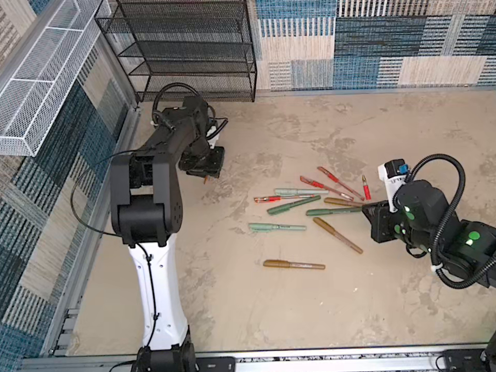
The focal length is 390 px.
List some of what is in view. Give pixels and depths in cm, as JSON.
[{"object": "black wire mesh shelf", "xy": [173, 42], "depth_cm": 111.1}, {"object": "white wire mesh basket", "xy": [19, 118], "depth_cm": 72.0}, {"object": "brown pen diagonal", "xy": [333, 231], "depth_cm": 92.8}]
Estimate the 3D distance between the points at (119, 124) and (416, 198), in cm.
95.9
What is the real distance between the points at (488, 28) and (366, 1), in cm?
36.6
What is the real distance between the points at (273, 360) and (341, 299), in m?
0.181
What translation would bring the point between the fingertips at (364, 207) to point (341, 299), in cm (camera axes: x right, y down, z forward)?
-4.4, 20.3, 3.3
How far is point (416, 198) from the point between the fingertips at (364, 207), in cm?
22.1
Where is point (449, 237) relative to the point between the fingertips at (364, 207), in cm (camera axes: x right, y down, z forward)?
10.2, 0.8, -20.0
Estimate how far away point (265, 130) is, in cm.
113.5
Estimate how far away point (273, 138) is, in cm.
112.2
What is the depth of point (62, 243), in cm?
90.7
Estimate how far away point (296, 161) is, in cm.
107.3
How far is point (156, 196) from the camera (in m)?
0.594
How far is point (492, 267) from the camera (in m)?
0.542
